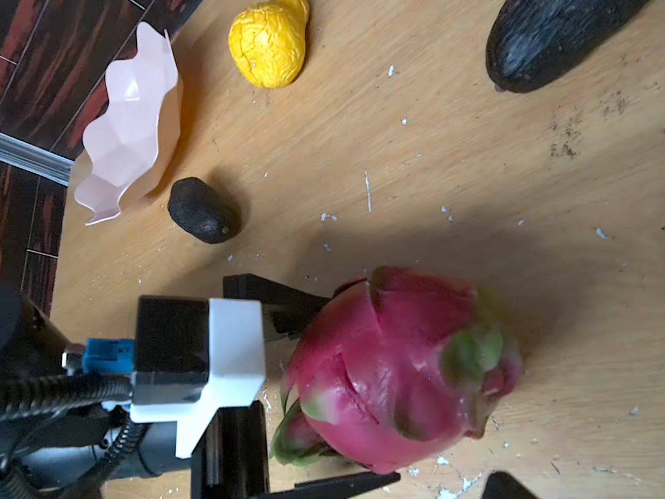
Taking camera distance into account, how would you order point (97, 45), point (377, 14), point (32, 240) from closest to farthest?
point (377, 14) < point (97, 45) < point (32, 240)

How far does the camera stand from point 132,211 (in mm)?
531

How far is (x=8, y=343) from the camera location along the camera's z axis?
5.36 inches

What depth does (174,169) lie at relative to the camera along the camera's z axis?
0.479 meters

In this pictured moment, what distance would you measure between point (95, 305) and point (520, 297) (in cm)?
55.5

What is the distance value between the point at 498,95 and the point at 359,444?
0.657ft

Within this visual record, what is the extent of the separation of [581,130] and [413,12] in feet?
0.489

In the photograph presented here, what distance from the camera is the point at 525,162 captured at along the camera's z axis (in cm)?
23.2

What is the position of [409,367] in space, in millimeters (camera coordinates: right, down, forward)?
(27, 40, 146)

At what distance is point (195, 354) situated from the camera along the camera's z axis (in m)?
0.130

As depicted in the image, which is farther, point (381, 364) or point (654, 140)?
point (654, 140)

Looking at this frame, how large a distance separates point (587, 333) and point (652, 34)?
135mm

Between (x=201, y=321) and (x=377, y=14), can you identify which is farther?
(x=377, y=14)

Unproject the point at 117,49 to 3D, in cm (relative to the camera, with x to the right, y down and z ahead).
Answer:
(-36.4, -31.5, 64.0)

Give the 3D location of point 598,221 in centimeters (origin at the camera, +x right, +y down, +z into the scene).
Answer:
(12.3, -1.2, 20.5)

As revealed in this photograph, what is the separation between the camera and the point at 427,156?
0.876 feet

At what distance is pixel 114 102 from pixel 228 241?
0.354 metres

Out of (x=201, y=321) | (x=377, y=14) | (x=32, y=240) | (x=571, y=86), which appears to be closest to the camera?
(x=201, y=321)

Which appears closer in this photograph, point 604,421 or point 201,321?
point 201,321

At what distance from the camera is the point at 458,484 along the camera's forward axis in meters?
0.209

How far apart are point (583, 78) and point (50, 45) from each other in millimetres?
752

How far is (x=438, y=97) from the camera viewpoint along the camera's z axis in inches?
10.77

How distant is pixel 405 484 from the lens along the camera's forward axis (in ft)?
0.735
